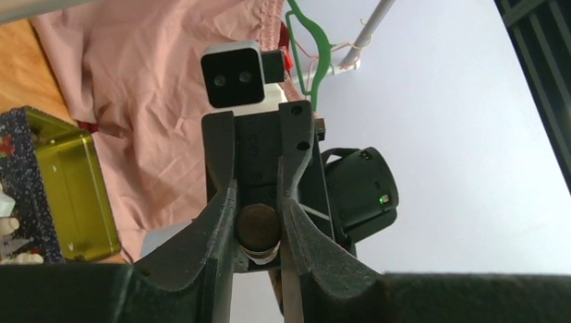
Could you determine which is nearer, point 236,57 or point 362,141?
point 236,57

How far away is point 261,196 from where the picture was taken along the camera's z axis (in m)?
0.239

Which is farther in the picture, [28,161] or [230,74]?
[28,161]

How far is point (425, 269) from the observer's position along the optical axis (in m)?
0.874

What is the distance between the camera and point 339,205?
322mm

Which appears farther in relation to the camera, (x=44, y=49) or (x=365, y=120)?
(x=365, y=120)

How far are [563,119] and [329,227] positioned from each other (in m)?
2.594

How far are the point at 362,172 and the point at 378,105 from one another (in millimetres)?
605

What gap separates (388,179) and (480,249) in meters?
0.680

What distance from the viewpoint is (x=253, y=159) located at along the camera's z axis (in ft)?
0.817

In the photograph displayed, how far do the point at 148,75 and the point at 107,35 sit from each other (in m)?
0.094

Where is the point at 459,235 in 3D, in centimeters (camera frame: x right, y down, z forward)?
(37.5, 16.1, 88.8)

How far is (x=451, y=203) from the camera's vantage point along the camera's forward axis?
89.2cm

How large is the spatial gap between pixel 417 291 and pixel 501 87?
102.8 centimetres

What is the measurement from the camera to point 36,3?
0.347 m

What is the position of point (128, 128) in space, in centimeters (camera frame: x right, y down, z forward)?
(-26.7, -5.6, 66.1)

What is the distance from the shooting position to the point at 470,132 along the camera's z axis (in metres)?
0.911

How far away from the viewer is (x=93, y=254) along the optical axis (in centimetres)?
50.9

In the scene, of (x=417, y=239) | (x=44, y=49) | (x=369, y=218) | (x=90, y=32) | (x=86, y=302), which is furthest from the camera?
(x=417, y=239)

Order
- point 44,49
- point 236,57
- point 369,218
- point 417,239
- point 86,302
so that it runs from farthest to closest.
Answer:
point 417,239
point 44,49
point 369,218
point 236,57
point 86,302

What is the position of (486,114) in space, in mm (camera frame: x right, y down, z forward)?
(449, -105, 918)

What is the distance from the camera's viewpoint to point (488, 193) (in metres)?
0.902

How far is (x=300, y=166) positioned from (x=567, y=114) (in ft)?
8.493
